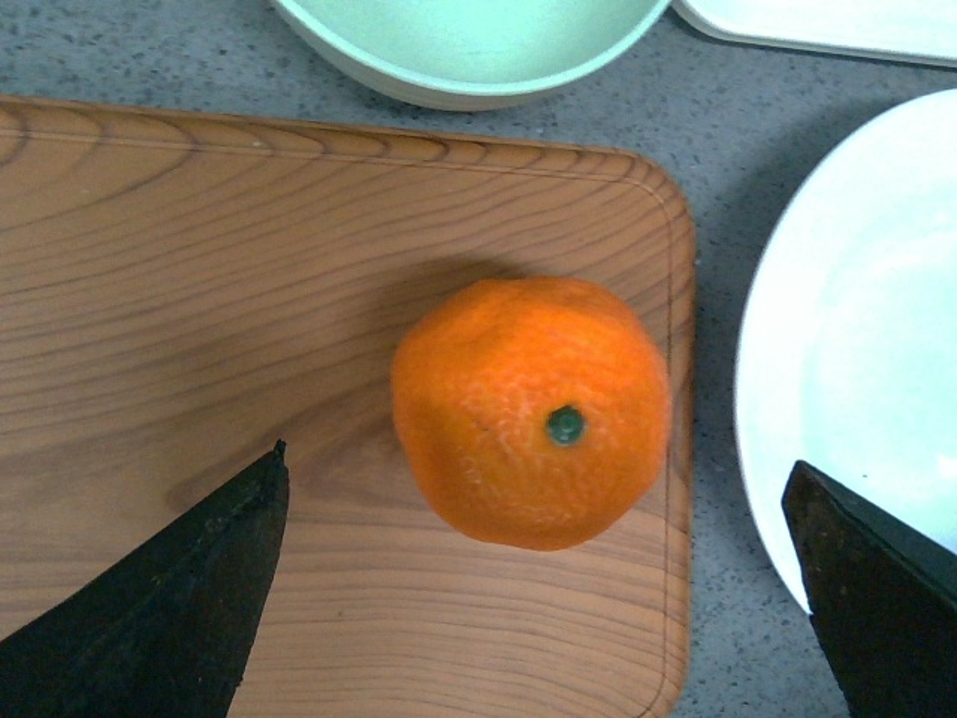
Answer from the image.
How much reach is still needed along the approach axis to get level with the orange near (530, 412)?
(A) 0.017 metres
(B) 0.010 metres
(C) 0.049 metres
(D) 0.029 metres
D
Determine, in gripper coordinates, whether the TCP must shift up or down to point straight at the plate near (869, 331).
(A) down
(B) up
A
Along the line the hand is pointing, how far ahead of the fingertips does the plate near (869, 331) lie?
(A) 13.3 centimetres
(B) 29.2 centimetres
A
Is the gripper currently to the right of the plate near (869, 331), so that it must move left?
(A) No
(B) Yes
A
